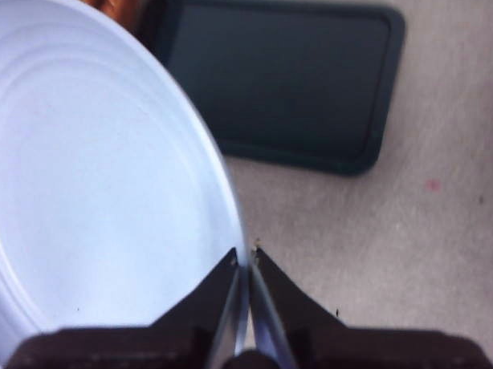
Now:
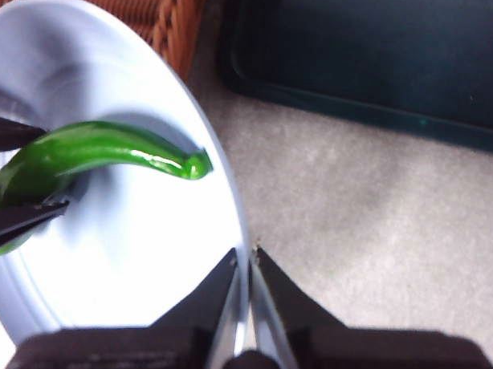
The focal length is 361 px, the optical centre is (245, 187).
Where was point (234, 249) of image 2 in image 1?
on the gripper
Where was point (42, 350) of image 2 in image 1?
on the gripper
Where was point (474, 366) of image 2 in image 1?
on the gripper
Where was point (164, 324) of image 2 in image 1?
on the gripper
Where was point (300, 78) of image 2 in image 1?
hidden
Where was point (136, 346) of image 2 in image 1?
on the gripper
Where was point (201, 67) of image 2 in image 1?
hidden
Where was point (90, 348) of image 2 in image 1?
on the gripper
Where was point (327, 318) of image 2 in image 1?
on the gripper
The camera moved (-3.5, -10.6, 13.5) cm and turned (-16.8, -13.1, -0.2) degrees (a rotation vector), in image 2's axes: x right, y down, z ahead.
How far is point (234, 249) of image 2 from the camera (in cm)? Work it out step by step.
Match in image 1: it moves with the camera, so can't triangulate
Depth by eye ≈ 12.5 cm
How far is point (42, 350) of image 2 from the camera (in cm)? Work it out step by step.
Match in image 1: it moves with the camera, so can't triangulate
Depth by eye ≈ 5.3 cm
